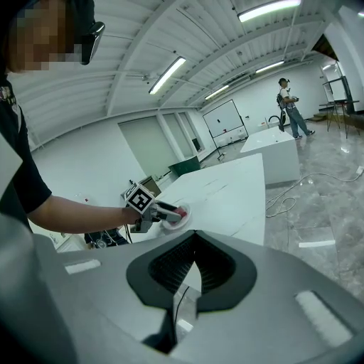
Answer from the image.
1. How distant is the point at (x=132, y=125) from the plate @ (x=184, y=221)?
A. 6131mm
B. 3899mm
B
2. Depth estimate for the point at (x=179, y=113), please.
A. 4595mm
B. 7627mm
A
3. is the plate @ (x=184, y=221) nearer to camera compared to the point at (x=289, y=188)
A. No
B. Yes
B
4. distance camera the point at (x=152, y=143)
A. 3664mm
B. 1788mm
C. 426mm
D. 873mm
A
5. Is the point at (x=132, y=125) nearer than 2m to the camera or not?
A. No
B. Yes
A
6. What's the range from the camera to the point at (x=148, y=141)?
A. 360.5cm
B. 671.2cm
A
